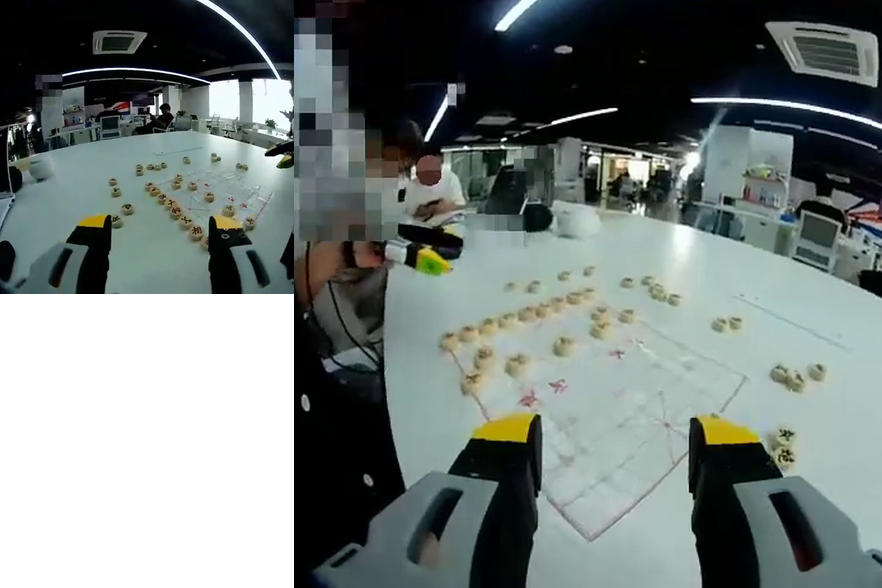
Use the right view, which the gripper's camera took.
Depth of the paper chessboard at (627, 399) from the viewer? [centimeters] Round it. 25 centimeters
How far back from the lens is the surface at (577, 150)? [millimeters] 5309 millimeters
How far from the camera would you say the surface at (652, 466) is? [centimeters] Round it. 18 centimeters
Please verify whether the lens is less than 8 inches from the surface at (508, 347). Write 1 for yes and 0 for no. 0
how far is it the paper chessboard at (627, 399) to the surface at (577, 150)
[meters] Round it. 6.03 meters
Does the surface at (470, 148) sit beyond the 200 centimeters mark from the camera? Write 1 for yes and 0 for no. 1
